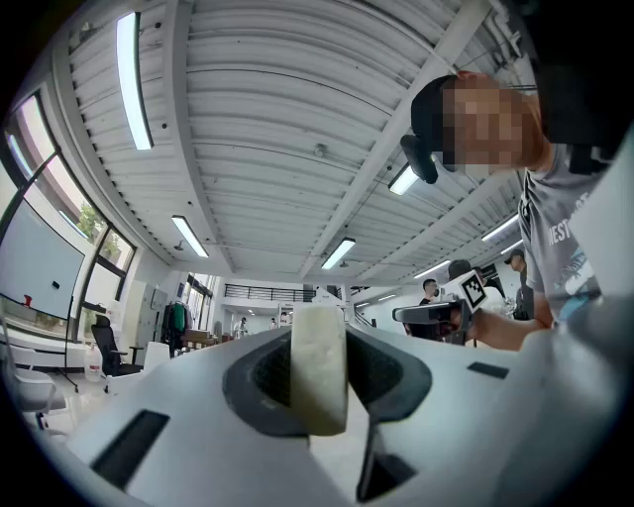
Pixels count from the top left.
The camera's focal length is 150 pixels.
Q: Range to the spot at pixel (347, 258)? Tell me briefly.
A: Close to 3.73 meters.
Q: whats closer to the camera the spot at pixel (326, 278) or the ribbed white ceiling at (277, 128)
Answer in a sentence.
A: I'd say the ribbed white ceiling at (277, 128).
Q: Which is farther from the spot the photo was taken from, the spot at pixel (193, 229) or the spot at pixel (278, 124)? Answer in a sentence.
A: That's the spot at pixel (193, 229).
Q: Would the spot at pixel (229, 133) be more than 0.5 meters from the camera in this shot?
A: Yes
